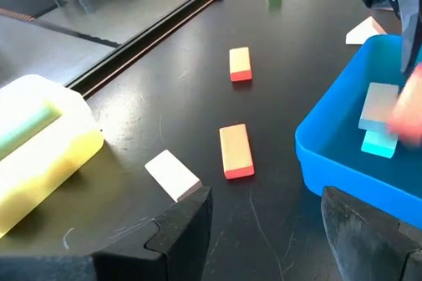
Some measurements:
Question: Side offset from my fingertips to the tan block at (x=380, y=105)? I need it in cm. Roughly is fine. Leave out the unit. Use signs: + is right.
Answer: +12

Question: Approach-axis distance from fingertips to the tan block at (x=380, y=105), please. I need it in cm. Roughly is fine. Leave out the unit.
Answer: 17

